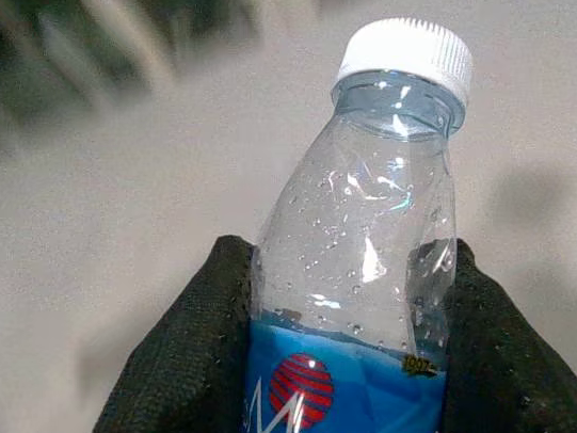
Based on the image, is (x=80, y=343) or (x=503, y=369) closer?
(x=503, y=369)

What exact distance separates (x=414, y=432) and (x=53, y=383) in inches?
9.66

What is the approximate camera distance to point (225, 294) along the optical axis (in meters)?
0.074

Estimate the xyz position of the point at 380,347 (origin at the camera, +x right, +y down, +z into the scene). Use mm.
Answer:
(15, 21, 69)

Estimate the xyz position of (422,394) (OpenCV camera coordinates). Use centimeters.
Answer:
(2.2, 2.9, 7.0)

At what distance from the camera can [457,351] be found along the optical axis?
0.073 meters

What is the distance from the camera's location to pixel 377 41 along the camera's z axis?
0.080 m

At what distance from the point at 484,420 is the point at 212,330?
44 mm

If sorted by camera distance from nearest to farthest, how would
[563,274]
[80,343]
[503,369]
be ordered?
[503,369] < [563,274] < [80,343]

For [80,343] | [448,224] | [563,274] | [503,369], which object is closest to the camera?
[503,369]

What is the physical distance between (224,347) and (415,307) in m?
0.033

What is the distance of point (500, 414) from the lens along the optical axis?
61 mm

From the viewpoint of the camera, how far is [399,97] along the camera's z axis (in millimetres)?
81

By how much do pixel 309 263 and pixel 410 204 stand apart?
22 mm

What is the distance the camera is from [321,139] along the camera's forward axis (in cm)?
8.9

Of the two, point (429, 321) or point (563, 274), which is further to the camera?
point (563, 274)

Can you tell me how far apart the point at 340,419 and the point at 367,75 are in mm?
61

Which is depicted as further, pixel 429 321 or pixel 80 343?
pixel 80 343

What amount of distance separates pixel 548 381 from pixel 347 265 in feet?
0.113

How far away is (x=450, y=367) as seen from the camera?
0.074 metres

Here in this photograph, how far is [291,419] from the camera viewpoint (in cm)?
6.7

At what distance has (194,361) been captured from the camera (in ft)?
0.203

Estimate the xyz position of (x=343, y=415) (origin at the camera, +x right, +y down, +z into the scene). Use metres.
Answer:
(0.009, 0.031, 0.066)
